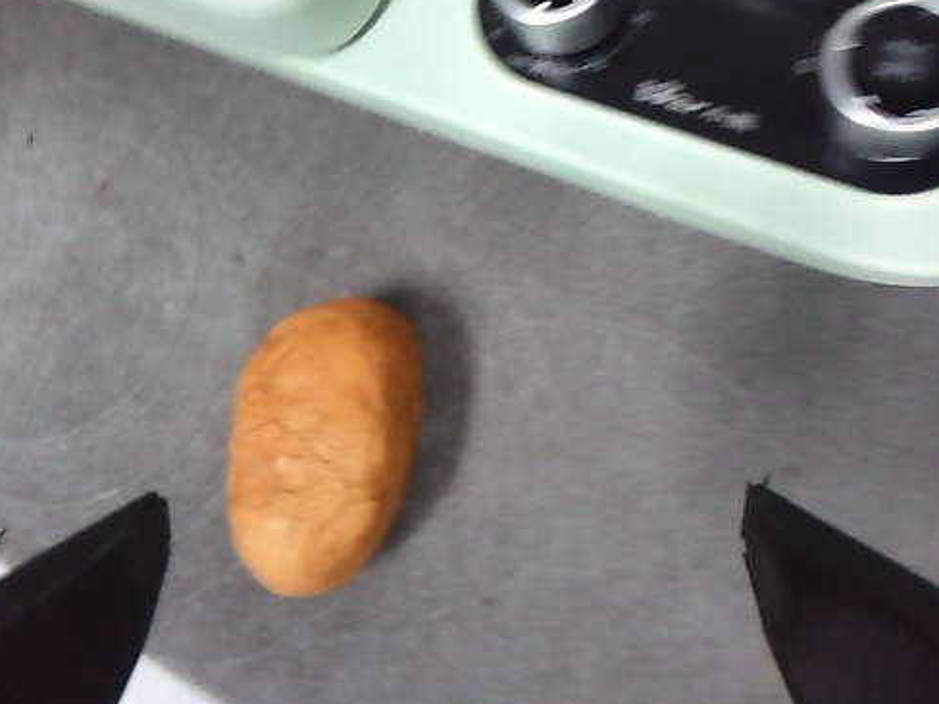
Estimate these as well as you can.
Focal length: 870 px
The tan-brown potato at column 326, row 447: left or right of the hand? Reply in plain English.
Pretty sure it's left.
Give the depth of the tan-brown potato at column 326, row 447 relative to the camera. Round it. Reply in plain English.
The depth is 25 centimetres.
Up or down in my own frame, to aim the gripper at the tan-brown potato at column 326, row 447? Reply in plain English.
Go down.
